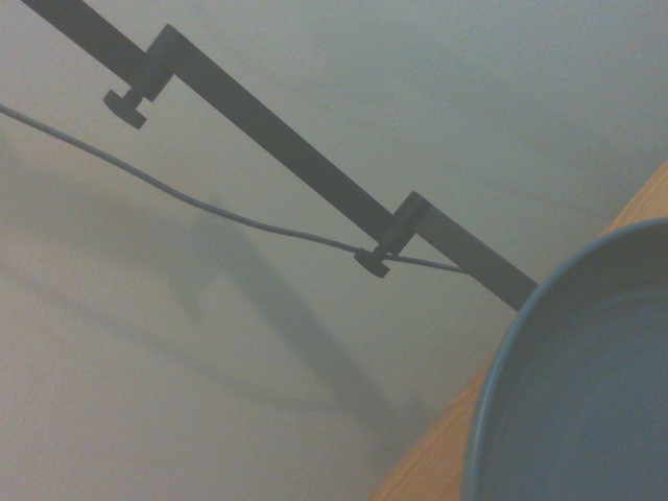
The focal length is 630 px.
camera to pixel (230,36) distance pls
=> 570 millimetres.
camera to pixel (181,267) distance pls
=> 637 millimetres.
camera to pixel (439,484) distance pls
=> 406 millimetres.
camera to pixel (288,25) distance pls
=> 585 millimetres.
camera to pixel (372,188) distance pls
=> 670 millimetres.
camera to pixel (129,330) distance pls
=> 638 millimetres.
